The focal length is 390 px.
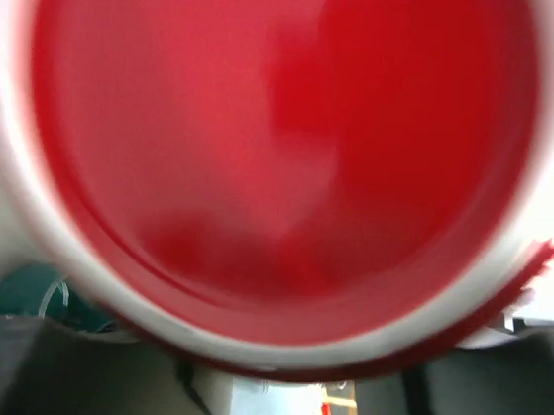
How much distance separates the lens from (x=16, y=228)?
1.258ft

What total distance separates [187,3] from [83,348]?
0.128 ft

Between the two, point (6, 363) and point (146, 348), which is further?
point (146, 348)

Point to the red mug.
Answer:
(284, 154)

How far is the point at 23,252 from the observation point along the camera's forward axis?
389 mm

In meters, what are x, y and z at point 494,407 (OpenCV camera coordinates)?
(0.023, 0.021, 0.040)

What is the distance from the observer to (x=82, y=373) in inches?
1.79

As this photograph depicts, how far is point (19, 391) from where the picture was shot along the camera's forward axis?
3.6 centimetres

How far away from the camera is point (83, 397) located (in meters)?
0.046

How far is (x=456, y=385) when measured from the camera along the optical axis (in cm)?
4.9

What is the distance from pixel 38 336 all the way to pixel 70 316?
42.6 centimetres

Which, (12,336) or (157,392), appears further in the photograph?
(157,392)

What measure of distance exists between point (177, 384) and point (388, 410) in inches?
1.54

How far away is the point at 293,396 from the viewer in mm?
960

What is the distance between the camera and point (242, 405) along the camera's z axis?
2.448ft

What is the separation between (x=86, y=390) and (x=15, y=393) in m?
0.012

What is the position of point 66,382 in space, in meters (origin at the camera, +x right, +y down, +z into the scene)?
(-0.023, 0.019, 0.043)
